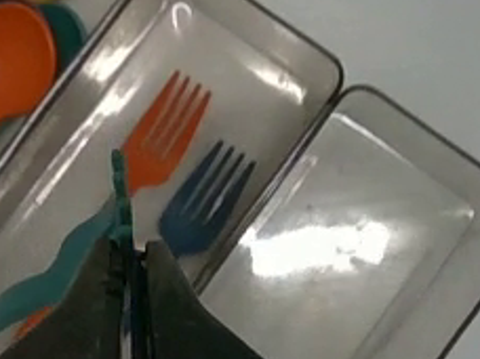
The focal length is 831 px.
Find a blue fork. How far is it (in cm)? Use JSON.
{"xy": [207, 191], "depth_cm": 33.4}
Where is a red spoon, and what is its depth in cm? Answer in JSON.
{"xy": [7, 59], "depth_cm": 32.0}
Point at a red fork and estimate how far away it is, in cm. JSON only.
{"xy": [169, 125], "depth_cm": 33.8}
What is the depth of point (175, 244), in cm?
33.2
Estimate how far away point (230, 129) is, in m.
0.337
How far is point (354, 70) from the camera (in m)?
0.335
